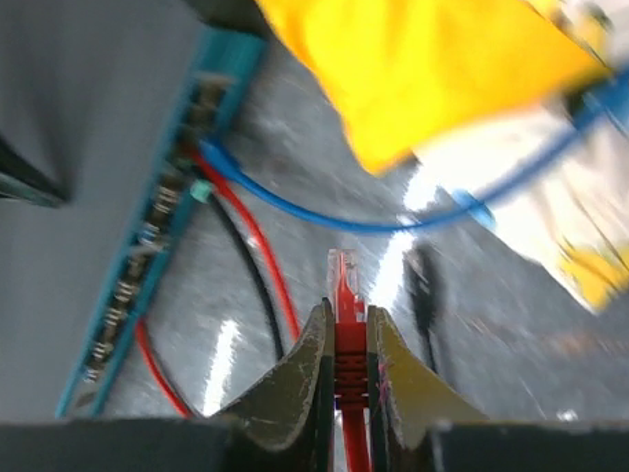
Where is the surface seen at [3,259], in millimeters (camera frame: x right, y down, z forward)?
(-253, 19, 460)

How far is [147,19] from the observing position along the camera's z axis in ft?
0.980

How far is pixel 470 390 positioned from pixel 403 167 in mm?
124

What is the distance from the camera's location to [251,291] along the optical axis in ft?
1.193

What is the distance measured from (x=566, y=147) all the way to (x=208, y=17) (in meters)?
0.184

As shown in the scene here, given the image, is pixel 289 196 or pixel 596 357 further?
pixel 289 196

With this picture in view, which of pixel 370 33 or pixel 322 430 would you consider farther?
pixel 370 33

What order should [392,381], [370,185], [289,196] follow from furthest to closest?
[289,196]
[370,185]
[392,381]

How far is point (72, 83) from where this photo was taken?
1.165ft

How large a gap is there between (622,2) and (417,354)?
19.4cm

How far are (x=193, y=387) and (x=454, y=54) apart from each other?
32.1 cm

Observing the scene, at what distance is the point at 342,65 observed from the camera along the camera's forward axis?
0.788ft

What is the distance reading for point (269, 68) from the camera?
321 millimetres

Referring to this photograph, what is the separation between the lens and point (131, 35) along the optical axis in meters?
0.309

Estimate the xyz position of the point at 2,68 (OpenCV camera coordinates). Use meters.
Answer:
(-0.224, -0.121, 0.407)

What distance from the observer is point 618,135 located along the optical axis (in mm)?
183

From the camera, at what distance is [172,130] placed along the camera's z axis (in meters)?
0.307
